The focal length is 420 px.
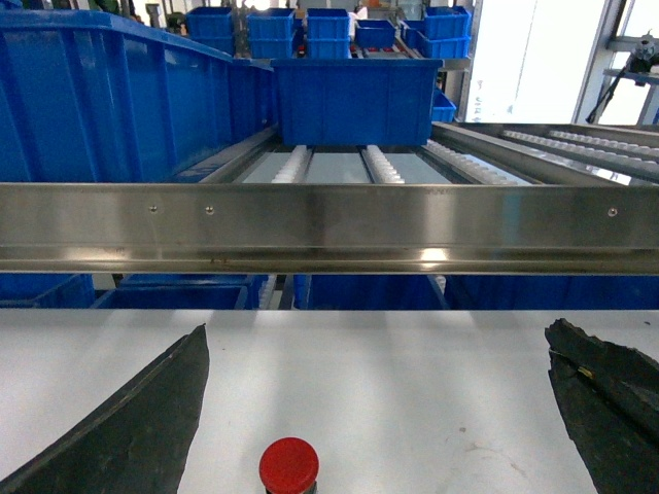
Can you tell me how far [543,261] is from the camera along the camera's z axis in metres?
0.446

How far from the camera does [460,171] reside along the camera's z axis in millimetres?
703

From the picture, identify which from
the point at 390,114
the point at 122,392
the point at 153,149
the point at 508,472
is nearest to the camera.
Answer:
the point at 122,392

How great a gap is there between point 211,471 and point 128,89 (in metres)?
0.361

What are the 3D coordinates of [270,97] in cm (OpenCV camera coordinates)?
(-15.5, -36.3, 94.3)

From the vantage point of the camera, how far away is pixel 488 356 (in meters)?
0.451

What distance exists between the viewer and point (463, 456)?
0.348m

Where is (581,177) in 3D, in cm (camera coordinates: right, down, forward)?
(29.1, -9.5, 49.5)

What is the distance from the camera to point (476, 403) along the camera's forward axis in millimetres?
395

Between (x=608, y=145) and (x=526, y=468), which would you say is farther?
(x=608, y=145)

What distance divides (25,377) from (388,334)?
381 millimetres

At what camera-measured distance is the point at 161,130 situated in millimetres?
498

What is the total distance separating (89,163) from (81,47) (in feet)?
0.336

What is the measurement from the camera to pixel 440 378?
0.423m

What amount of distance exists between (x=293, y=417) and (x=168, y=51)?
0.445m

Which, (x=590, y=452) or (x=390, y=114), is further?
(x=390, y=114)

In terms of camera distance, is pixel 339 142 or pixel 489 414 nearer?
pixel 489 414

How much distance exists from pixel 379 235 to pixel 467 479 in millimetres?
230

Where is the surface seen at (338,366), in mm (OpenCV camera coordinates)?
(0, 117, 436)

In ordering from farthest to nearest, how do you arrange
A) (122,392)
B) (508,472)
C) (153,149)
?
(153,149), (508,472), (122,392)

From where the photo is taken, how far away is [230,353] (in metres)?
0.451

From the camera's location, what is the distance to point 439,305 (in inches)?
39.72

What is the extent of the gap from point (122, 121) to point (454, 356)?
1.383 feet
